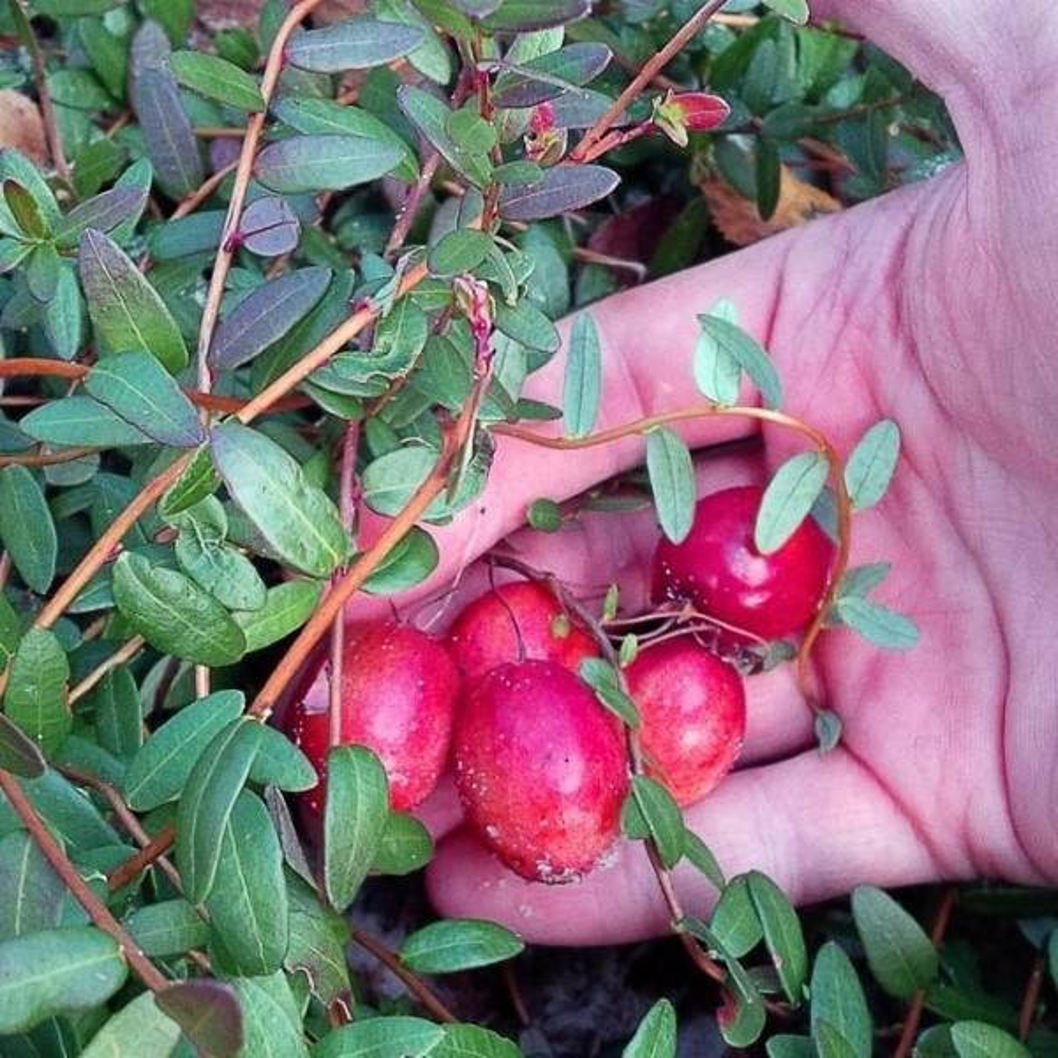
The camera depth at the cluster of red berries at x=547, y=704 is 233 mm.
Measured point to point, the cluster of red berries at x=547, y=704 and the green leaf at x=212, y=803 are 56 mm apart.
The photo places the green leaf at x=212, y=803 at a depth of 185 mm.
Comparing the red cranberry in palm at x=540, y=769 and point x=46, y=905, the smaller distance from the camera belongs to point x=46, y=905.
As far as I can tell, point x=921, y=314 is 268 mm from the camera.
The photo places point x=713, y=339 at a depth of 239 mm.
